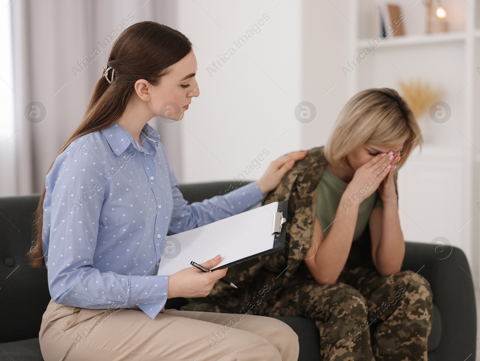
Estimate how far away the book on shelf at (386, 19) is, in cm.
328.1
